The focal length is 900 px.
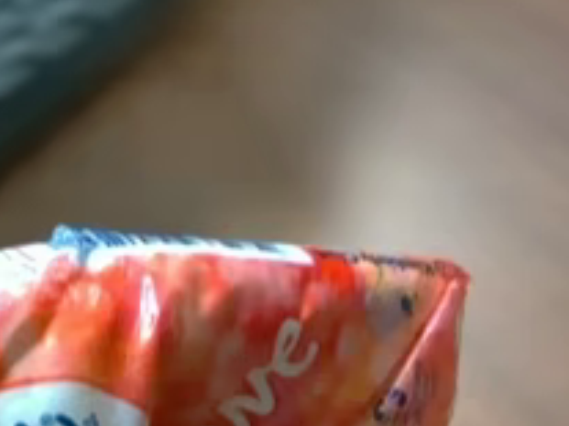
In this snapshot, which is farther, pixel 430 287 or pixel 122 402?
pixel 430 287

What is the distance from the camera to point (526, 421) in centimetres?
35.6

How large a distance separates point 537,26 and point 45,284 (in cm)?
41.0

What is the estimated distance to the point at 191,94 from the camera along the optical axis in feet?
1.588

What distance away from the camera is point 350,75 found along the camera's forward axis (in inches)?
18.29

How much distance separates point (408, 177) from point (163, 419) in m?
0.345

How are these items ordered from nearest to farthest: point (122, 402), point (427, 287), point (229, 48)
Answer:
1. point (122, 402)
2. point (427, 287)
3. point (229, 48)

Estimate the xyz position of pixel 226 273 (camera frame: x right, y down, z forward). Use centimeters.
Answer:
(-0.6, 0.6, 8.9)

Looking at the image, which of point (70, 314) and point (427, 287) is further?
point (427, 287)

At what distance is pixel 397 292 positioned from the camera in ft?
0.327

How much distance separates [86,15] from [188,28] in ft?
0.192

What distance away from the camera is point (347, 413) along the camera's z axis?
10.1cm

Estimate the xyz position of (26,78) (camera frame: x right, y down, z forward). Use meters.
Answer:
(-0.147, -0.078, 0.495)

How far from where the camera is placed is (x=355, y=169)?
1.423ft

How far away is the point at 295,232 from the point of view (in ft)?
1.384

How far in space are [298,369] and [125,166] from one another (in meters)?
0.385

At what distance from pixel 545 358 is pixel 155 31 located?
27.7cm

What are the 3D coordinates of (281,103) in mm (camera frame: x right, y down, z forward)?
(-4, -55, 467)

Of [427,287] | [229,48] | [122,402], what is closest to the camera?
[122,402]

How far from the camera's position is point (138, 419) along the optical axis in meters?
0.076

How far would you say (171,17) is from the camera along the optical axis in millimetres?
520
